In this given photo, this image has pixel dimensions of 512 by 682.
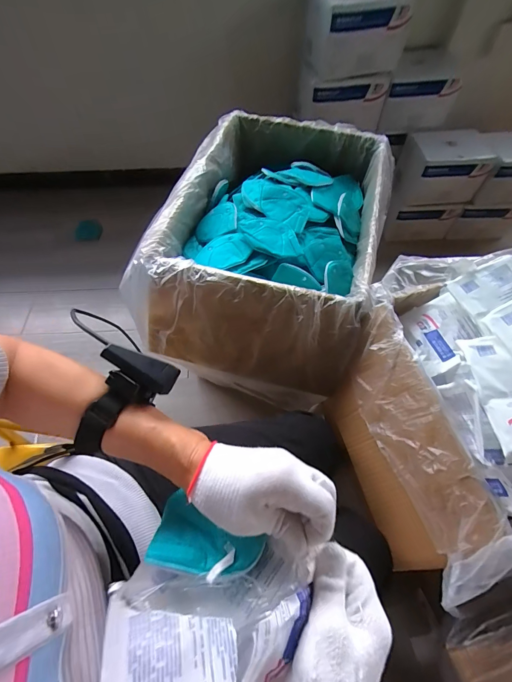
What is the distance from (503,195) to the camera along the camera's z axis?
51.46 inches

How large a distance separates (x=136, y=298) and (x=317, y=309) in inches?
37.05

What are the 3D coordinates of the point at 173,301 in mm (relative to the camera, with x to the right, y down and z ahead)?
(-160, -77, 626)

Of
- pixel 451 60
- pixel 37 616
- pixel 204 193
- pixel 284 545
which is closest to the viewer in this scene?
pixel 37 616

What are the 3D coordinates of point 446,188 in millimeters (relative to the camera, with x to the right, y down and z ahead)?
(743, -600, 1252)

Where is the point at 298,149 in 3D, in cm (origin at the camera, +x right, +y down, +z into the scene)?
(12.1, -55.0, 92.0)

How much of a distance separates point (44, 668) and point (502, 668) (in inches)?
20.38

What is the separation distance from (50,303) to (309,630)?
1.460 meters

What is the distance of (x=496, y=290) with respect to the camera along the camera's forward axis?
544 mm

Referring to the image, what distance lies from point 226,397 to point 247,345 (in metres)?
0.526

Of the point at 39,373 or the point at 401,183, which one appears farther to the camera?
the point at 401,183

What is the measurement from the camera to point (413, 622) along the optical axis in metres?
0.795

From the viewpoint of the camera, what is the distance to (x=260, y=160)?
93.4cm

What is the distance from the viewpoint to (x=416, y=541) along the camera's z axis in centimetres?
50.7

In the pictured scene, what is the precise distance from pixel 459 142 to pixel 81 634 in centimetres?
166.1

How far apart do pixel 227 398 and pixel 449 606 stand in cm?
81.6

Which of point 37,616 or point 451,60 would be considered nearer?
point 37,616

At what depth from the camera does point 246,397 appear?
1128mm

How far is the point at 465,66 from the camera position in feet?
4.249

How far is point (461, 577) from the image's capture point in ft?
1.329

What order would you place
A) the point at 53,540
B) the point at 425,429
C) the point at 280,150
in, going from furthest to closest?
1. the point at 280,150
2. the point at 425,429
3. the point at 53,540

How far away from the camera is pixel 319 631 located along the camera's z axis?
0.247 metres

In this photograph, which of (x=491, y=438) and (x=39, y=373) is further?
(x=491, y=438)
